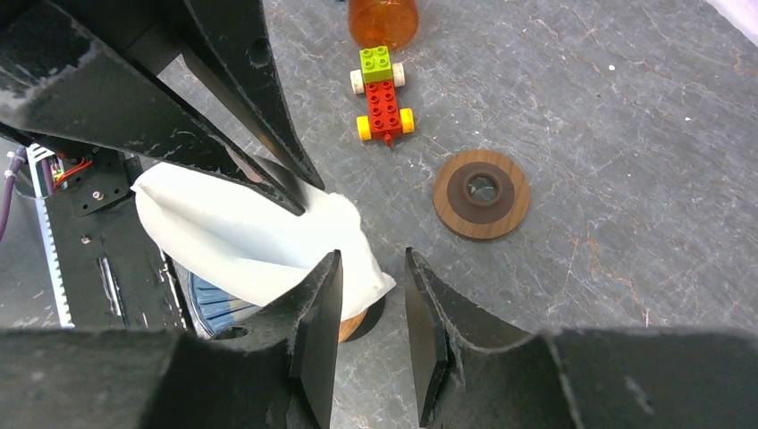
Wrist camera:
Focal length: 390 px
Operator: How far the fingers are from the orange carafe?
Robot: 15.4 inches
